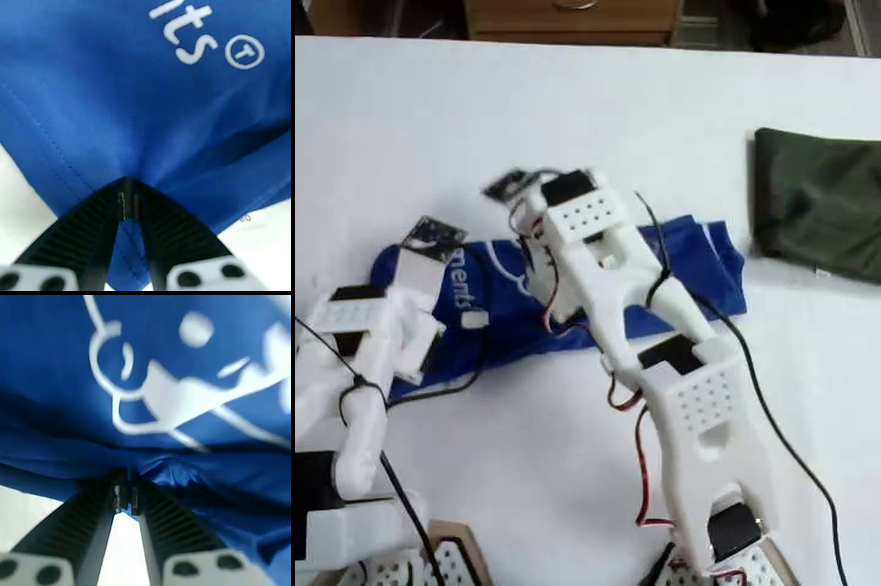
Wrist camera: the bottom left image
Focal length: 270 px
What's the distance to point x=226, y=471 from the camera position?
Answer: Approximately 117 mm.
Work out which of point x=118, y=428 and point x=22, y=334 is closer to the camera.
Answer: Point x=22, y=334.
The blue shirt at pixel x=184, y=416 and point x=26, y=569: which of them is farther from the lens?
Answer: The blue shirt at pixel x=184, y=416.
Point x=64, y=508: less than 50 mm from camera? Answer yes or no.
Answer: No.
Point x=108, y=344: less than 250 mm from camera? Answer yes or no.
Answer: Yes.
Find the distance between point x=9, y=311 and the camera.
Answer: Approximately 95 mm.
